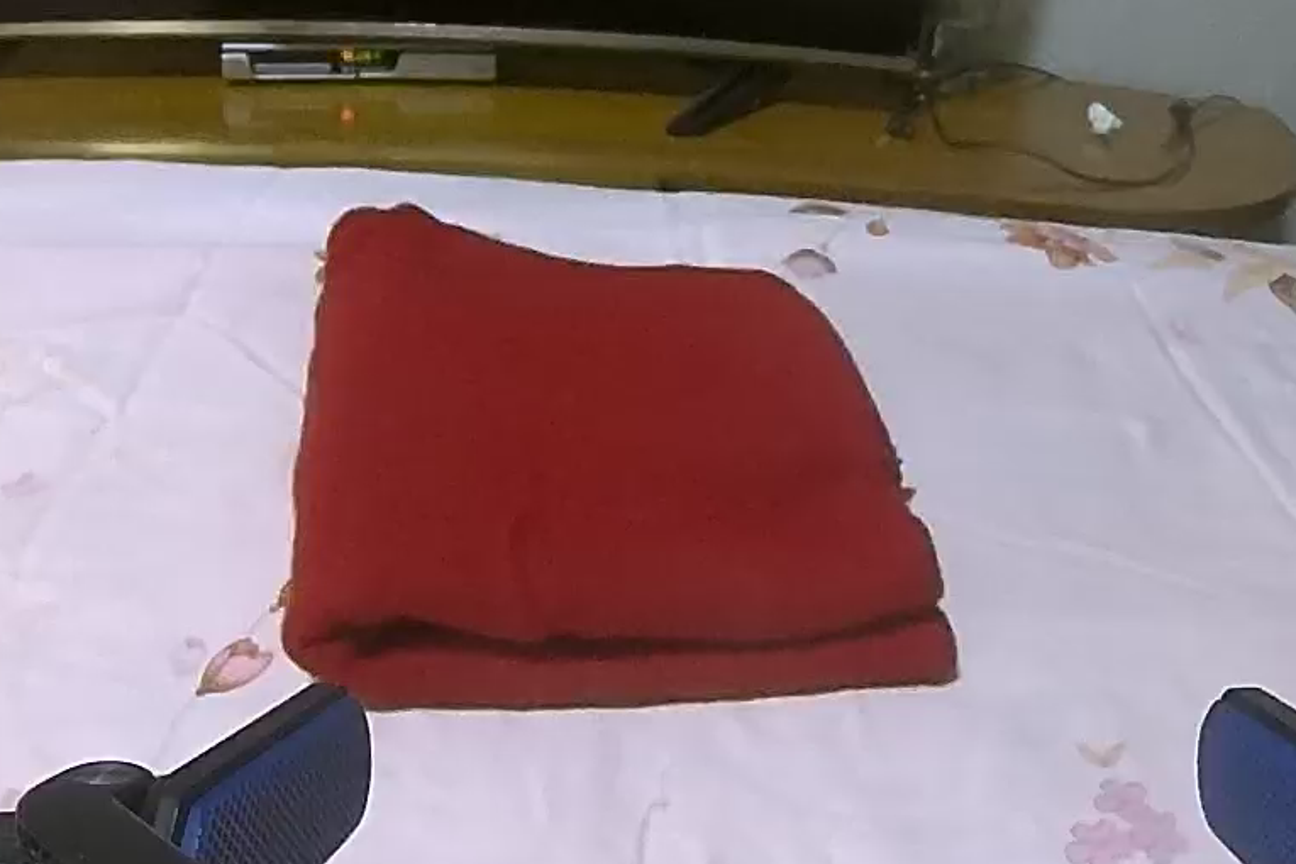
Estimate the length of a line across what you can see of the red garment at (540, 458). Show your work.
True span ≈ 23.1 cm
Edges: (297, 458), (897, 458)
Apparent span = 897 - 297 = 600 px
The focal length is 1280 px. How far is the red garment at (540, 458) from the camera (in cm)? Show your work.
Distance = focal length × true span / apparent span = 1280 × 23.1 / 600 = 49.3 cm
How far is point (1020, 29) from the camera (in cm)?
145.8
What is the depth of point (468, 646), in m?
0.400
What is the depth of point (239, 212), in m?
0.662
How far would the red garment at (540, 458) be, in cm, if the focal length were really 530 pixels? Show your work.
Distance = focal length × true span / apparent span = 530 × 23.1 / 600 = 20.4 cm
